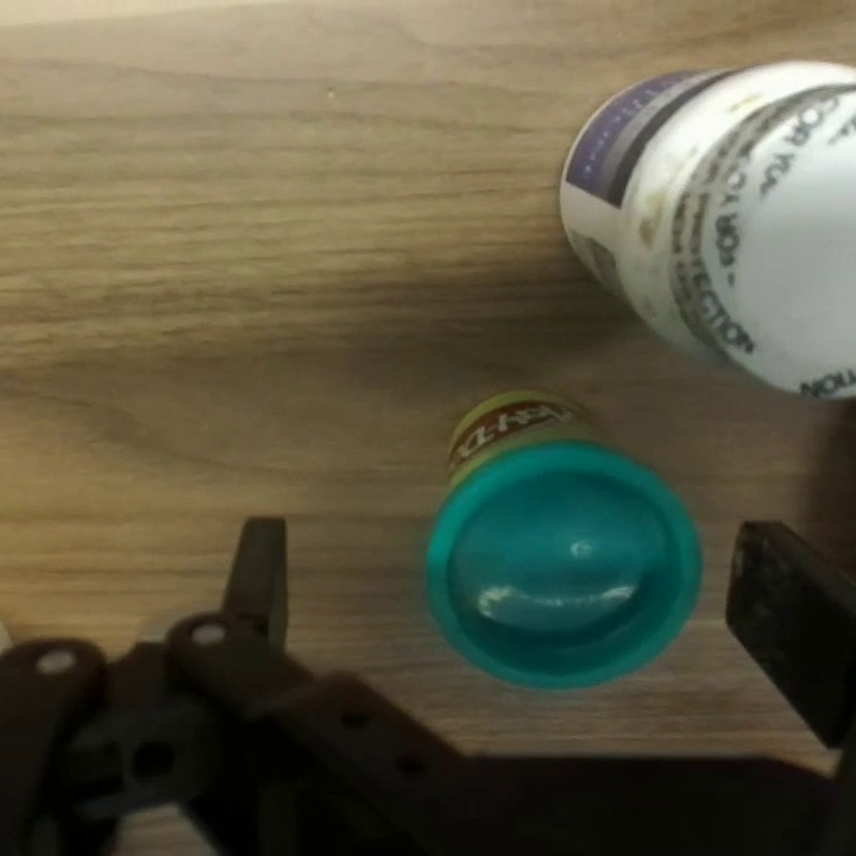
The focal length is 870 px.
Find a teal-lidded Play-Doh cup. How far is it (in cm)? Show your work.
Location: (565, 565)
Opposite edges: (435, 518), (701, 577)
Size in pixels = sqrt((701 - 435)^2 + (577 - 518)^2) = 272 px
True size: about 5.0 cm
Distance = focal length * true size / size in pixels = 870 * 5.0 / 272 = 16.0 cm
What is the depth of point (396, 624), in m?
0.23
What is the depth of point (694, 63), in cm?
17.9
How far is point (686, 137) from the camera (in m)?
0.12
